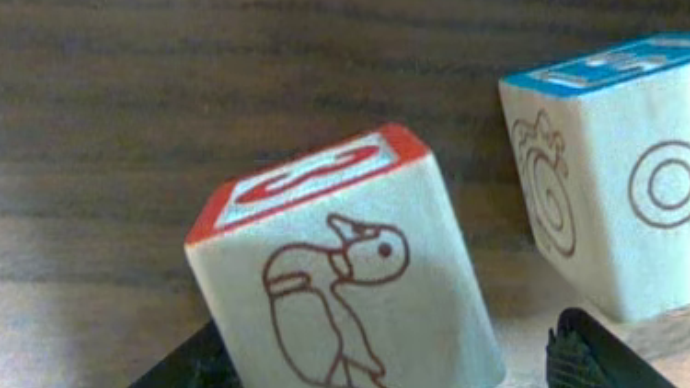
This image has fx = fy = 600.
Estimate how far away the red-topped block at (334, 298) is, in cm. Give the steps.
True size ≈ 2.9 cm
Edge pixels: (221, 339), (465, 251)
Apparent size = sqrt((465 - 221)^2 + (339 - 251)^2) = 259 px
Distance from the camera = focal length * true size / apparent size = 600 * 2.9 / 259 = 6.7 cm
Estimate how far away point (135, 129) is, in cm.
9.0
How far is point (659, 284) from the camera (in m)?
0.076
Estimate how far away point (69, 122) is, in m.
0.088
